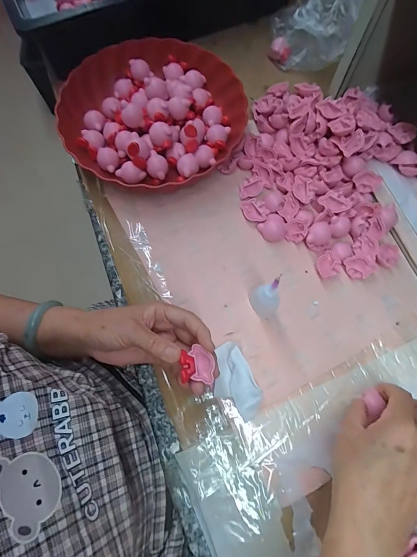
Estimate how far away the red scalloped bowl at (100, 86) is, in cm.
42.2
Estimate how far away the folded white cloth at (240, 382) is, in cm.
33.6
